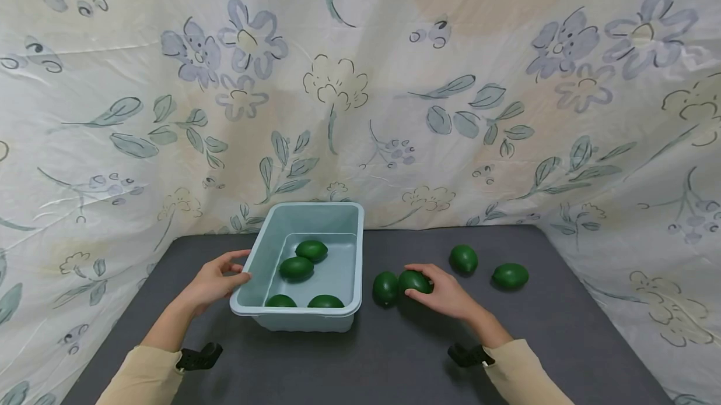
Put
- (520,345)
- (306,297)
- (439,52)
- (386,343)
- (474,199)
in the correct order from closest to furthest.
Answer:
1. (520,345)
2. (439,52)
3. (386,343)
4. (306,297)
5. (474,199)

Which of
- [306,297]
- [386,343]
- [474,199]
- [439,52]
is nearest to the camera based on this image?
[439,52]

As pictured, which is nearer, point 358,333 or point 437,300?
point 437,300

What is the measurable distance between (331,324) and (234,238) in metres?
0.43

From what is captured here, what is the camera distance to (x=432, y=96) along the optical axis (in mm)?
489

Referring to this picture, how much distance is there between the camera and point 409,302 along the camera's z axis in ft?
1.90

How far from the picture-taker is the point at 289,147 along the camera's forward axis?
21.15 inches

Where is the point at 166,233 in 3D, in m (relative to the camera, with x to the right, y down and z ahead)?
(-0.481, 0.086, 0.673)

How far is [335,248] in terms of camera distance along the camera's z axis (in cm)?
69.0

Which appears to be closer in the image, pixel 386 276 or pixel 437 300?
pixel 437 300

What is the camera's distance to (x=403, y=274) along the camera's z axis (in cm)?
53.6

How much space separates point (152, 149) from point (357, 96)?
0.38m

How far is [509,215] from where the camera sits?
0.71 metres

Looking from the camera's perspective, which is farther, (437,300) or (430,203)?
(430,203)

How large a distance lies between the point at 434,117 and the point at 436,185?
0.599 ft

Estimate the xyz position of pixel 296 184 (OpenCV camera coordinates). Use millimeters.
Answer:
(-139, -43, 594)

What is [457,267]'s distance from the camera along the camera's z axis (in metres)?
0.62

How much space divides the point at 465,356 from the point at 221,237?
2.233 feet

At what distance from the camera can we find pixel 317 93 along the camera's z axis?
0.46 metres

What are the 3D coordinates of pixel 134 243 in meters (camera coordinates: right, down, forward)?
(-0.473, 0.096, 0.568)

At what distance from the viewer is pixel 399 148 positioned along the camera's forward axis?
0.56 m

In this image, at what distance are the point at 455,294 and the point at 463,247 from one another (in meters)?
0.20

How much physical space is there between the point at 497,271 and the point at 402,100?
439 millimetres
